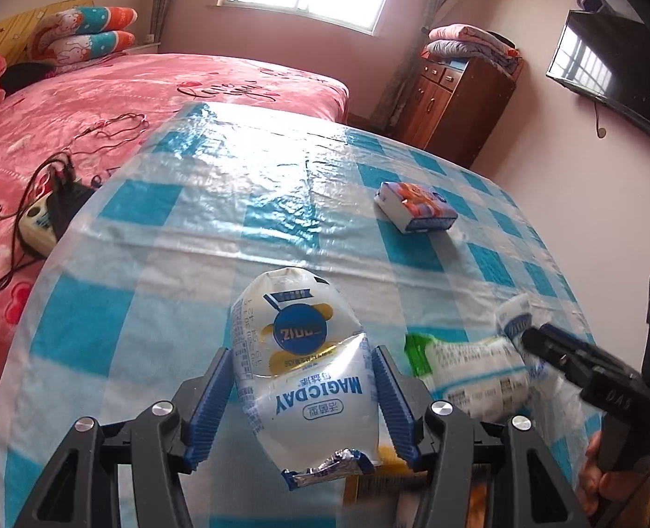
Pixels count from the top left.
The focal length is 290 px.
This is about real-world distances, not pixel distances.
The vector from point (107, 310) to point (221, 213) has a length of 11.0 cm.
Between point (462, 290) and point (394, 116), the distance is 238.8 cm.
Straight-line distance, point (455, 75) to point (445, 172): 127.0 cm.
